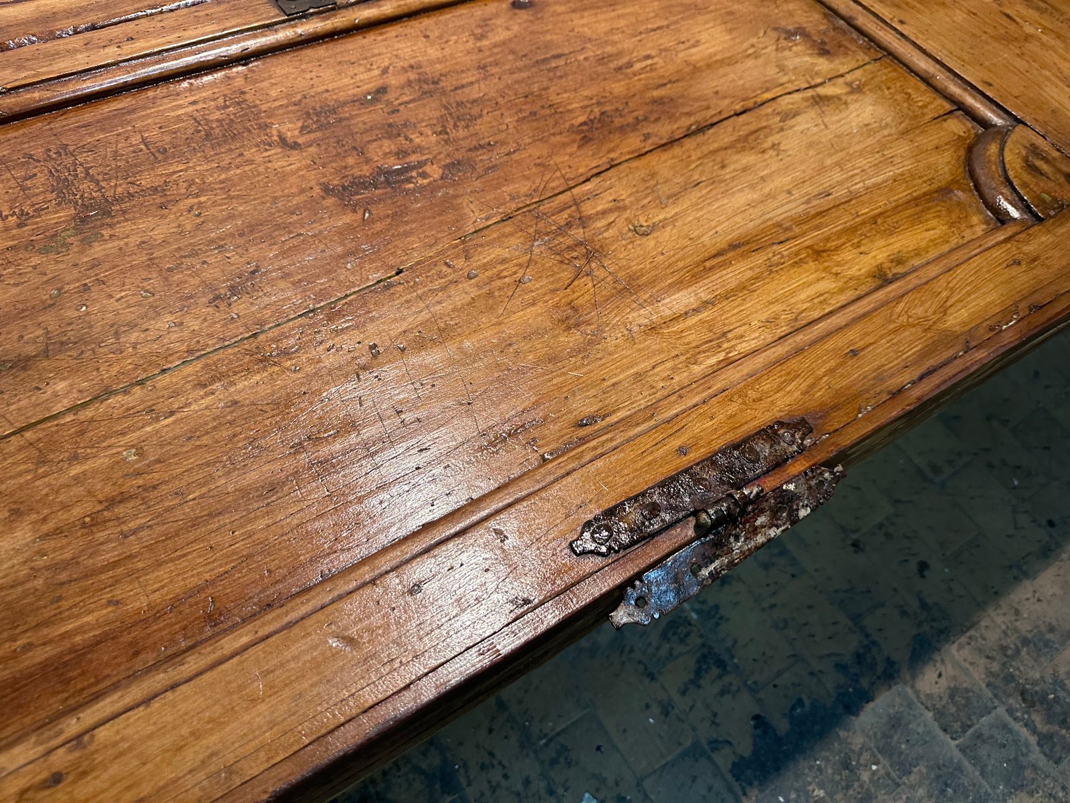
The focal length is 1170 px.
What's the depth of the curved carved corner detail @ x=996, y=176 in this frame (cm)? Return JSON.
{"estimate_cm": 73.8}

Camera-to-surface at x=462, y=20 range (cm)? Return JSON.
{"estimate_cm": 79.6}

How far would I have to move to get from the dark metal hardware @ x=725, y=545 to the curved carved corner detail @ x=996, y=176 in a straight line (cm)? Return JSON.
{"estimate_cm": 31.2}

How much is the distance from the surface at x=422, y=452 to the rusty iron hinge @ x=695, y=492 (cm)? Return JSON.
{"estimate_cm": 14.5}

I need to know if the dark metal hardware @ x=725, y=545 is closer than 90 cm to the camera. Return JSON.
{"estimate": true}

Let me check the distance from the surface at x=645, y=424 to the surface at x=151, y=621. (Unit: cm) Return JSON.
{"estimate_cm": 26.7}

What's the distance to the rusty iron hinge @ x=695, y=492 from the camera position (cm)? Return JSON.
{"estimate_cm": 61.5}

